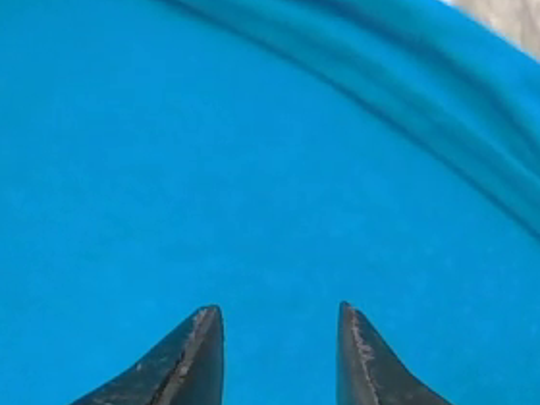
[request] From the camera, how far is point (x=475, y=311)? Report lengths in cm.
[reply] 35.2 cm
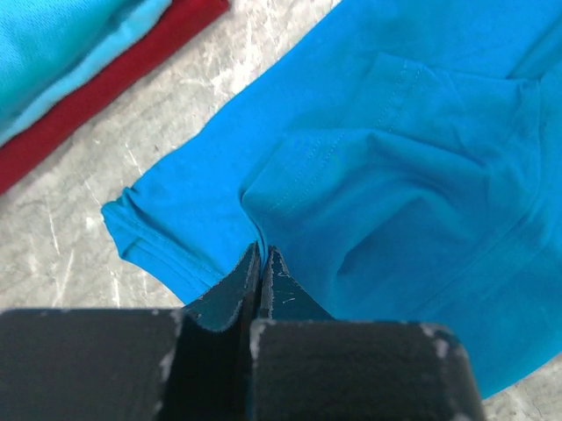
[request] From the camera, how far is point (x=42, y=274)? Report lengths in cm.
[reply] 26.2 cm
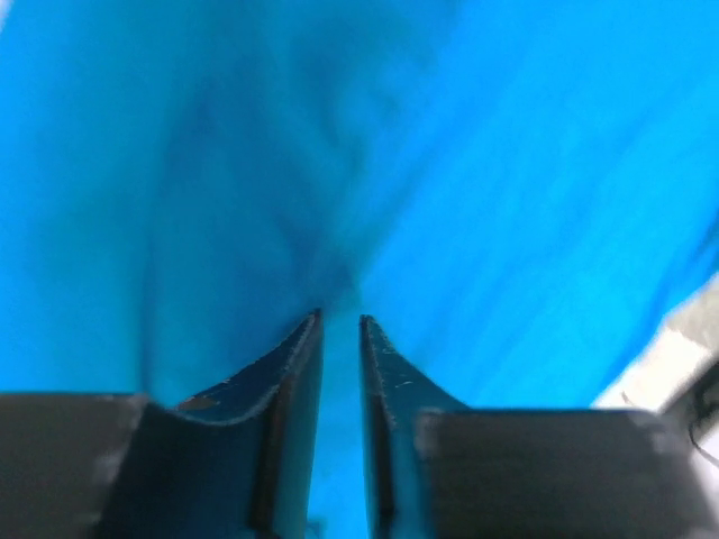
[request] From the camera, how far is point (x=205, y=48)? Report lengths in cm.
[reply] 10.1 cm
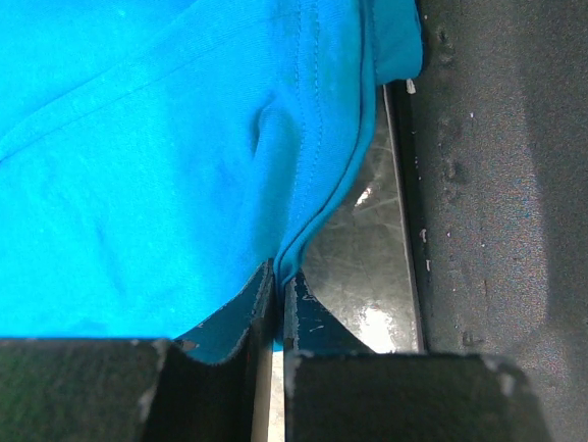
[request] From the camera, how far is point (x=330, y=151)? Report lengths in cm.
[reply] 13.2 cm
